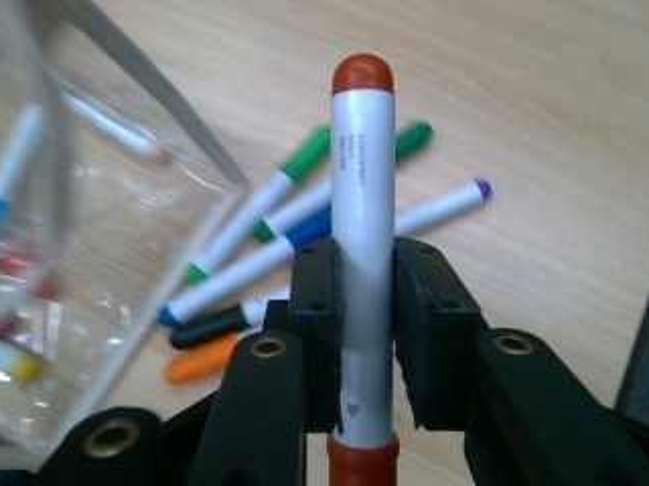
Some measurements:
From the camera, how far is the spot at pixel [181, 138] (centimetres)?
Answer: Approximately 31.2 centimetres
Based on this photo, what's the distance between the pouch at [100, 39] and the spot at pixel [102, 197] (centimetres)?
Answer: Approximately 16.3 centimetres
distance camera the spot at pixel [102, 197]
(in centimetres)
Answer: Approximately 29.9 centimetres
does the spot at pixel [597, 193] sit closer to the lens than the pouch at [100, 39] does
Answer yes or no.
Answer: No
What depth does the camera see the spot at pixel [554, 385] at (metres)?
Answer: Approximately 0.062 metres
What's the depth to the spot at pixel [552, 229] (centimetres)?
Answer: Approximately 27.7 centimetres
